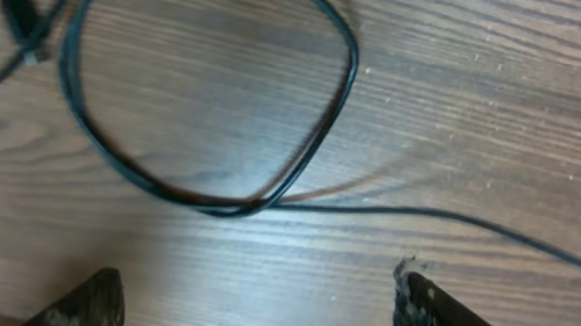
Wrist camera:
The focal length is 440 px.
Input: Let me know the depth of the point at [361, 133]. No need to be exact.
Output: Looks like 248 mm.
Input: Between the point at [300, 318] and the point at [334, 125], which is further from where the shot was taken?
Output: The point at [300, 318] is the more distant one.
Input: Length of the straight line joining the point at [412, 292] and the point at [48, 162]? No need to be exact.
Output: I'd say 256 mm.
